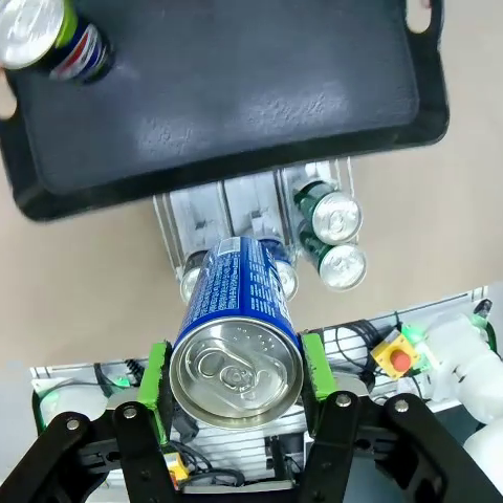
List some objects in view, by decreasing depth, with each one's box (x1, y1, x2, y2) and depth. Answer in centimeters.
- green soda can: [298, 221, 367, 291], 37.3 cm
- green soda can: [293, 180, 363, 244], 35.6 cm

